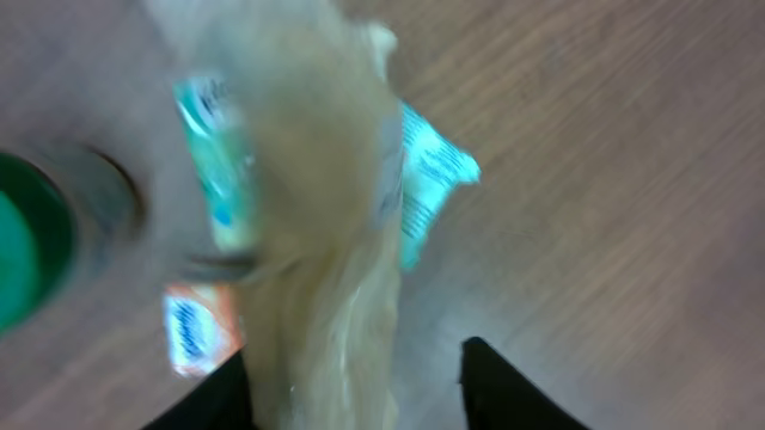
Query: Up or down, and how much, to bring the fingers in line with the green lid in the wrist camera picture? A rough figure will do. Use a full sentence.
Result: In gripper coordinates, the vertical delta from the gripper's pointing axis to the green lid is 2 cm up.
Query: How far forward must the end effector still travel before its fingertips come level with the green lid? A rough figure will do. Use a full sentence.
Result: In the gripper's forward direction, the gap from the tips to the green lid measures 4 cm.
Query: is the green lid left of the jaws
Result: Yes.
